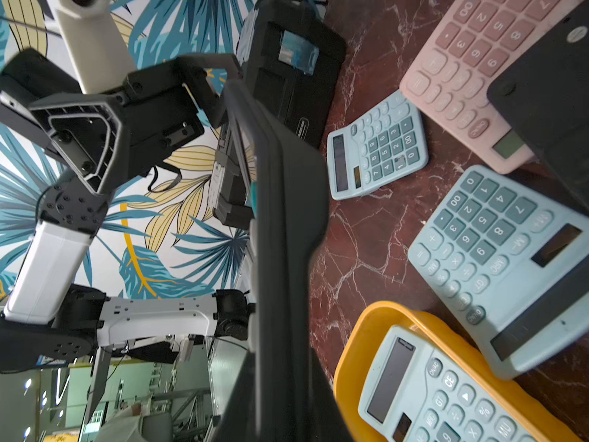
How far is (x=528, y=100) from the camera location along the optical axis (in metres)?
0.200

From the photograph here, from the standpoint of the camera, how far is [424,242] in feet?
0.936

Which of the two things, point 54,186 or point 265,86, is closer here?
point 54,186

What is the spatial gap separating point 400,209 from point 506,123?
139 mm

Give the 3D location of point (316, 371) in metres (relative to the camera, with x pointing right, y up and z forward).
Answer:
(0.006, -0.043, 0.077)

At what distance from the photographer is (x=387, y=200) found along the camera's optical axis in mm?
362

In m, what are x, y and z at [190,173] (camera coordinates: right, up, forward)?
(-0.291, 0.124, 0.682)

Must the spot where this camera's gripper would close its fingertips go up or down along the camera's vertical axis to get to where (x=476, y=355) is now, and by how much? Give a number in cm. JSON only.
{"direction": "down", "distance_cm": 5.9}

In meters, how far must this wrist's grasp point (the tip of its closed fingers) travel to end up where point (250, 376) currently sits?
0.023

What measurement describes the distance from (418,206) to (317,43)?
0.338 m

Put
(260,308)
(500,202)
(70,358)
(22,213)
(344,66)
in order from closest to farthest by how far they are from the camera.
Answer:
(260,308) → (500,202) → (70,358) → (344,66) → (22,213)

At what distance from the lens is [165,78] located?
21.9 centimetres

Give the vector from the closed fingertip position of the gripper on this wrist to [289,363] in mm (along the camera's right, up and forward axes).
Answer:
(1, 19, -38)

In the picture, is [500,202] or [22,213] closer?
[500,202]

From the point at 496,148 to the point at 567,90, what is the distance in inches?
2.25

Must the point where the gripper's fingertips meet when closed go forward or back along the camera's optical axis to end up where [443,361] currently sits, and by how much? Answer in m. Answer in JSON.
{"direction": "forward", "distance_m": 0.144}

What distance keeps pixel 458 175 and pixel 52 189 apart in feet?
1.472

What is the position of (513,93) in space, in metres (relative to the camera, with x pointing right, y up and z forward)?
(0.180, 0.098, 0.209)

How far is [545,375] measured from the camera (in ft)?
0.664

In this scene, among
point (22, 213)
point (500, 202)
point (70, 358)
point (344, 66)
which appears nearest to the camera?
point (500, 202)

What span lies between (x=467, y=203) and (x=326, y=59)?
37.0 centimetres

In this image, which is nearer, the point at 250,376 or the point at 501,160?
the point at 250,376

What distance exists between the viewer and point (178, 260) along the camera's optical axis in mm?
779

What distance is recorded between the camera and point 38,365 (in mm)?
383

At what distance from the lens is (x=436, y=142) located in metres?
0.308

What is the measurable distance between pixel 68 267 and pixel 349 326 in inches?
15.89

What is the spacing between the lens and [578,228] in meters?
0.180
